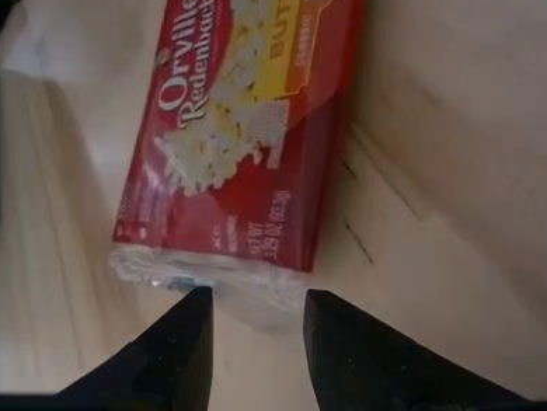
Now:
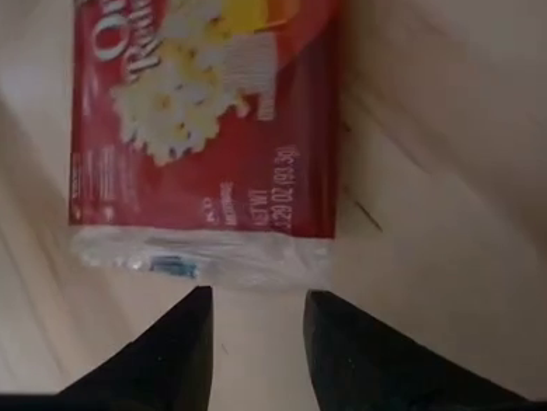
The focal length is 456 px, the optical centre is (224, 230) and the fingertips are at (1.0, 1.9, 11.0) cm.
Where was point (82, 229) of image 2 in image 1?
[120, 246]
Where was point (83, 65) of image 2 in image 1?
[149, 112]
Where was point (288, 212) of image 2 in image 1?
[275, 244]
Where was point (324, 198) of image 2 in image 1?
[309, 234]
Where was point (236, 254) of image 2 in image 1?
[235, 279]
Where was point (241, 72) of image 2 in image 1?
[260, 129]
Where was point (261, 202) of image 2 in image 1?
[257, 234]
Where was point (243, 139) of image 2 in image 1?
[252, 182]
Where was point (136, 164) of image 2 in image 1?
[170, 194]
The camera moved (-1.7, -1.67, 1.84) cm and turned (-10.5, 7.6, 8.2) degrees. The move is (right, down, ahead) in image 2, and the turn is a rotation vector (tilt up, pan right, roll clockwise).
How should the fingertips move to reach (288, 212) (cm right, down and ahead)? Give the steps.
In image 1: (275, 244)
Lens distortion: small
Without the rotation = (275, 244) rotated by (10.5, -7.6, -8.2) degrees = (210, 157)
Parallax in x = 210 - 288 = -78 px
Pixels from centre = 210 - 224 = -14 px
Depth = (focal length * move right - pixels from centre * move ahead) / parallax = (456 * (-1.7) - (-14) * 1.84) / (-78) = (-775.2 - (-25.76)) / (-78) = -749.44 / (-78) = 9.6 cm
Right of the camera = (x - centre x) * depth / focal length = (288 - 224) * 9.6 / 456 = 1.3 cm
Down from the camera = (y - centre y) * depth / focal length = (212 - 230) * 9.6 / 456 = -0.4 cm
From the fingertips = (right, down, depth) - fingertips = (1.3, -0.4, 9.6) - (1.0, 1.9, 11.0) = (0.3, -2.3, -1.4) cm
Would closing now pinch that exact spot? no
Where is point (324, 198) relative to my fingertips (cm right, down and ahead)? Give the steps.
In image 1: (309, 234)
Lens distortion: small
Without the rotation = (309, 234) rotated by (10.5, -7.6, -8.2) degrees = (242, 142)
Parallax in x = 242 - 324 = -82 px
Pixels from centre = 242 - 224 = 18 px
Depth = (focal length * move right - pixels from centre * move ahead) / parallax = (456 * (-1.7) - 18 * 1.84) / (-82) = (-775.2 - 33.12) / (-82) = -808.32 / (-82) = 9.9 cm
Right of the camera = (x - centre x) * depth / focal length = (324 - 224) * 9.9 / 456 = 2.2 cm
Down from the camera = (y - centre y) * depth / focal length = (198 - 230) * 9.9 / 456 = -0.7 cm
From the fingertips = (right, down, depth) - fingertips = (2.2, -0.7, 9.9) - (1.0, 1.9, 11.0) = (1.2, -2.6, -1.1) cm
Would closing now pinch that exact spot? no
